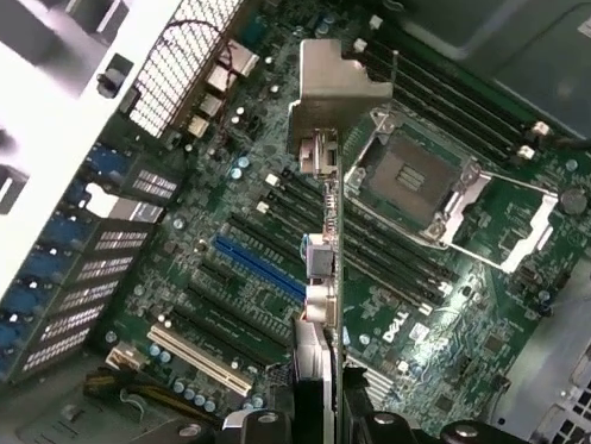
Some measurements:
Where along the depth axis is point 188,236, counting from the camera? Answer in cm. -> About 35.1 cm
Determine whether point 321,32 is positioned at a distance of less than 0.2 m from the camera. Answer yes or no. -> No
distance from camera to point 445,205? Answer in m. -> About 0.349 m
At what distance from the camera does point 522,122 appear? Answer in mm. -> About 351 mm
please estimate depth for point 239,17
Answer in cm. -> About 32.9 cm
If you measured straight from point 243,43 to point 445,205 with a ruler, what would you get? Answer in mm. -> About 190 mm
